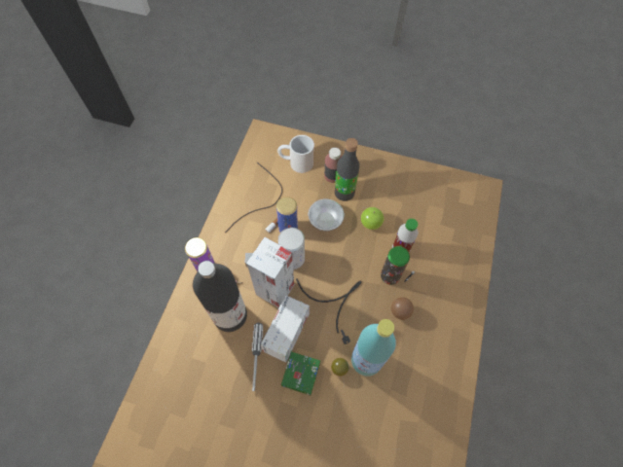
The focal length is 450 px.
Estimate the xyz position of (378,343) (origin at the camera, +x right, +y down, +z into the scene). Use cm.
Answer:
(13.1, 21.8, 89.6)

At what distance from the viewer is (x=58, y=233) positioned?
7.010 feet

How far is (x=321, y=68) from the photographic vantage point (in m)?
2.636

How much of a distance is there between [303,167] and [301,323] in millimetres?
477

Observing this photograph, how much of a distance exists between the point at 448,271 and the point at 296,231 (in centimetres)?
42.8

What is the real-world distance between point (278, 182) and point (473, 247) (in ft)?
1.905

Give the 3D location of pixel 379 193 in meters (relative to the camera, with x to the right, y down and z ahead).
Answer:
(0.198, -0.118, 1.330)

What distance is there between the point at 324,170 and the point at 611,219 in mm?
1670

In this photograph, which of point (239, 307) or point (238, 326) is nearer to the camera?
point (239, 307)

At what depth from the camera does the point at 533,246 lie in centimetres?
213.3

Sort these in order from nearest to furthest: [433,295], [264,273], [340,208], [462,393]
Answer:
[264,273], [462,393], [433,295], [340,208]

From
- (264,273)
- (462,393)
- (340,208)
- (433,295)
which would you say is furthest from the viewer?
(340,208)

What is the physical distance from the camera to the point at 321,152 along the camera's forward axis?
139.4 centimetres

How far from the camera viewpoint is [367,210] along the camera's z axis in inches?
48.88

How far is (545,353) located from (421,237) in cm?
105.3

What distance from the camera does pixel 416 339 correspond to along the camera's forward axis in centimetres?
113.7

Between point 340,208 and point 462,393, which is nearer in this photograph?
point 462,393

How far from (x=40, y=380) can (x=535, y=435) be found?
1.974m

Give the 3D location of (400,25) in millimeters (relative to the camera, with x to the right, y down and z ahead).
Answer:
(508, -1185, 2593)

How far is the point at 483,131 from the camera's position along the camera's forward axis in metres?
2.439

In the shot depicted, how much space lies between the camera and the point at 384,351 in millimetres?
913

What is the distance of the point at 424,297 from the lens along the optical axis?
1187mm
